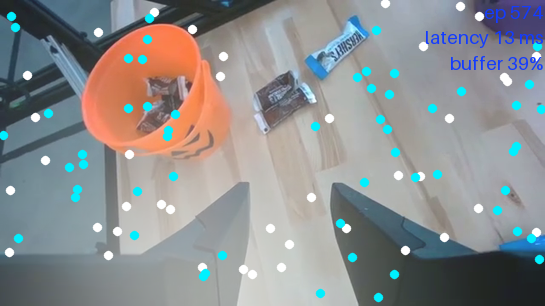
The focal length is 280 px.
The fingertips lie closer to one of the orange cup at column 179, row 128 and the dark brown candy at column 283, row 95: the orange cup.
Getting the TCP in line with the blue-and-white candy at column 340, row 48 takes 7.5 centimeters right and 5.5 centimeters up.
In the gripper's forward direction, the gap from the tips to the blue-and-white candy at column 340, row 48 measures 27.2 centimeters.
